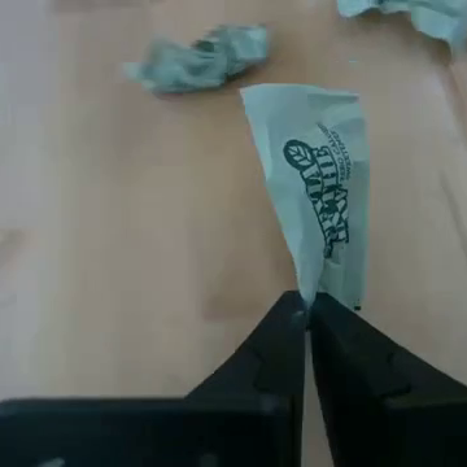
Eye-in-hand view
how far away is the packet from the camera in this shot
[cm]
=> About 11 centimetres
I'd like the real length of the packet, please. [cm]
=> About 6 centimetres
